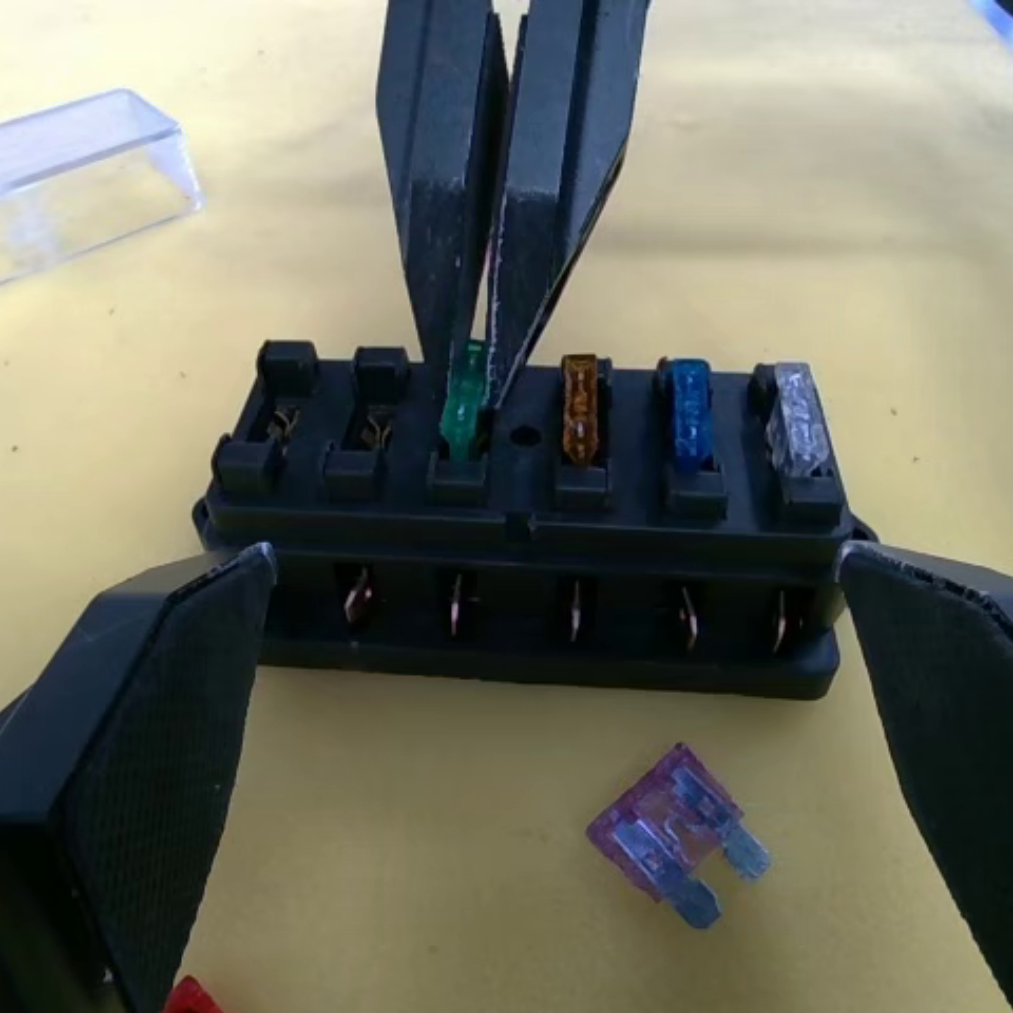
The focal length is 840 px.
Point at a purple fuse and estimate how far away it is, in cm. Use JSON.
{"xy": [674, 834], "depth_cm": 11.1}
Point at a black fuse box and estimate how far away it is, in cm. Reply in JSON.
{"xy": [520, 602], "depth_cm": 12.4}
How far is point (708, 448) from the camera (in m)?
0.12
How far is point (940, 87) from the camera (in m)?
0.25
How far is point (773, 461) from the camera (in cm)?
11.9
